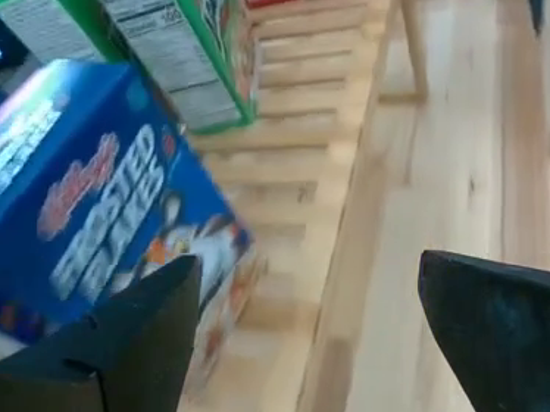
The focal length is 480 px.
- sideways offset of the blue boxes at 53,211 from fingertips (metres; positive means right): -0.07
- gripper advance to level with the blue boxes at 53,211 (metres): 0.03
